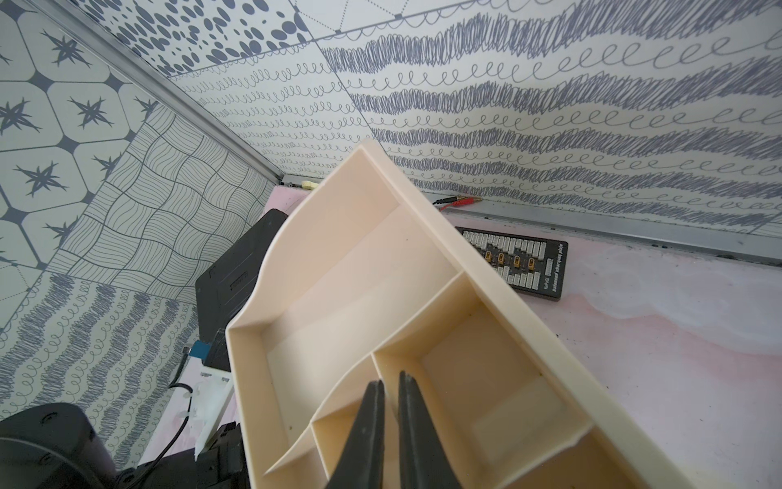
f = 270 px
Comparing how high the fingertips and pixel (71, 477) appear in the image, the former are higher.
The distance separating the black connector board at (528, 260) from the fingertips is 12 inches.
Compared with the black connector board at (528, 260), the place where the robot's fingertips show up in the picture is lower.
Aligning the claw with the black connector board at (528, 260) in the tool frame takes 7 inches right and 3 inches down.
